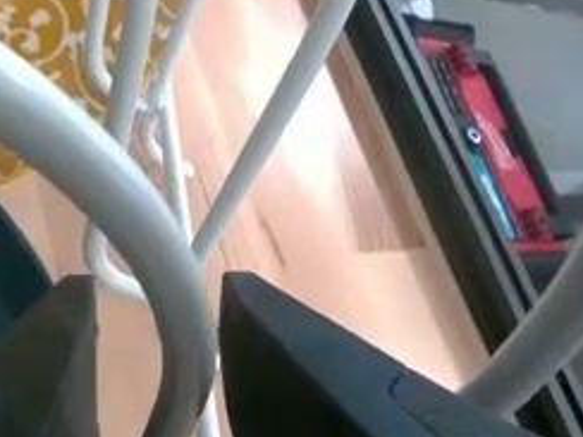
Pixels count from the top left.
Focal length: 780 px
<question>Could you tell me how far apart the spot at pixel (493, 144) and the spot at pixel (560, 3) really are?
Options: 240.3 inches | 28.3 inches | 117.7 inches | 57.7 inches</question>
<answer>57.7 inches</answer>
<question>What distance separates the spot at pixel (459, 75) from the camera?
Options: 24.1 inches | 51.3 inches</question>
<answer>51.3 inches</answer>
<question>Measure how much further back the spot at pixel (560, 3) is relative to the spot at pixel (443, 333).
Options: 86.5 inches | 42.9 inches</question>
<answer>86.5 inches</answer>
<question>Please estimate how far the spot at pixel (459, 75) lies from the spot at pixel (421, 340).
Options: 40.5 inches | 72.0 inches</question>
<answer>40.5 inches</answer>
<question>What's the depth to the spot at pixel (421, 340)?
Options: 13.0 inches | 4.1 inches | 2.3 inches | 7.3 inches</question>
<answer>13.0 inches</answer>
